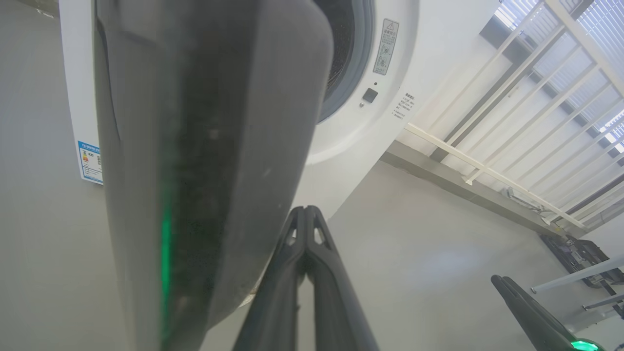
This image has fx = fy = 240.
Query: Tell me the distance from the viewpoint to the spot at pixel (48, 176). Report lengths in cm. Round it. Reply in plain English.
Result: Around 51 cm.
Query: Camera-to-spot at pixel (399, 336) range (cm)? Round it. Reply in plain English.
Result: Close to 60 cm.
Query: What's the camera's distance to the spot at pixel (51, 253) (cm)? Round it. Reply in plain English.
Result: Around 43 cm.
